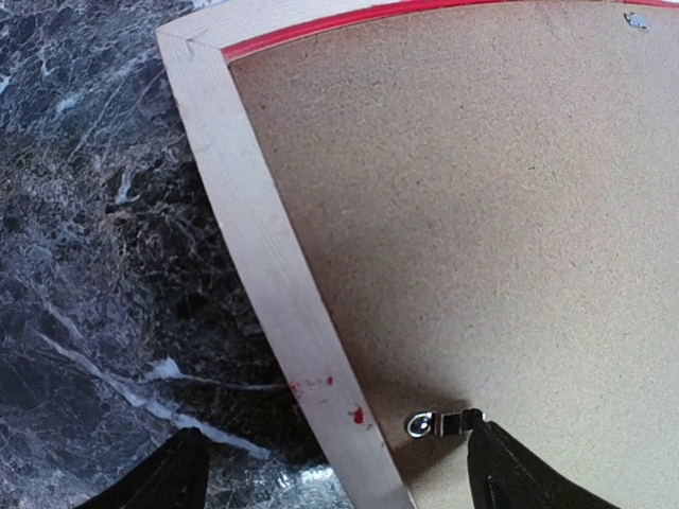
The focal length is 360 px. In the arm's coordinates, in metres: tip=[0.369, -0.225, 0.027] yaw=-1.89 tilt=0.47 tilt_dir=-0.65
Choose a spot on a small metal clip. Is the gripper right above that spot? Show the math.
Small metal clip: pixel (422, 423)
Spot straight below the gripper: (339, 448)
Offset right in the picture ~ 0.026 m
Offset up in the picture ~ 0.003 m
Picture right, in the arm's axes = (cos(yaw), sin(yaw)) = (cos(-1.89), sin(-1.89)) = (-0.314, -0.949)
Picture up, in the arm's axes = (-sin(yaw), cos(yaw)) = (0.949, -0.314)
Move = offset right * picture right + offset up * picture up = 0.026 * (-0.314, -0.949) + 0.003 * (0.949, -0.314) = (-0.005, -0.026) m
Goal = tip + move = (0.369, -0.225) + (-0.005, -0.026) = (0.364, -0.251) m
Distance to move = sqrt((-0.005)**2 + (-0.026)**2) = 0.026 m
Lined up (within 0.02 m)? 0.026 >= 0.02, so no
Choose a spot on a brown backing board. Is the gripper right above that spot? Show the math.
Brown backing board: pixel (472, 159)
Spot straight below the gripper: (339, 448)
Offset right in the picture ~ 0.042 m
Offset up in the picture ~ 0.082 m
Picture right, in the arm's axes = (cos(yaw), sin(yaw)) = (cos(-1.89), sin(-1.89)) = (-0.314, -0.949)
Picture up, in the arm's axes = (-sin(yaw), cos(yaw)) = (0.949, -0.314)
Move = offset right * picture right + offset up * picture up = 0.042 * (-0.314, -0.949) + 0.082 * (0.949, -0.314) = (0.065, -0.066) m
Goal = tip + move = (0.369, -0.225) + (0.065, -0.066) = (0.434, -0.291) m
Distance to move = sqrt(0.065**2 + (-0.066)**2) = 0.093 m
Lined up (within 0.02 m)? 0.093 >= 0.02, so no
